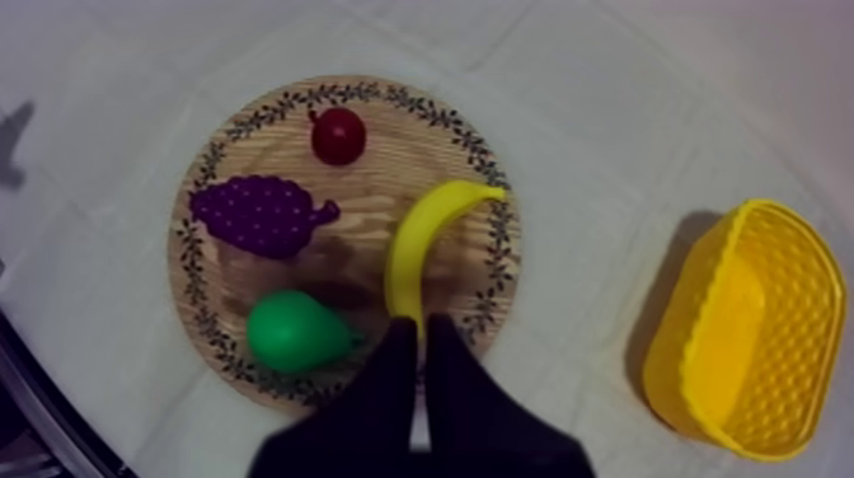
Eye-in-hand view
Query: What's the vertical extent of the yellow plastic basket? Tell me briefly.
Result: I'd say 108 mm.
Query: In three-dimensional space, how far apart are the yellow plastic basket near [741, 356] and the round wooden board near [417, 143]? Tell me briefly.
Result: It comes to 392 mm.
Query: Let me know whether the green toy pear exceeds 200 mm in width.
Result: nope
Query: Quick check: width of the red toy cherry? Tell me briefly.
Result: Close to 45 mm.
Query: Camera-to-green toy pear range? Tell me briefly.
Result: Roughly 332 mm from the viewpoint.
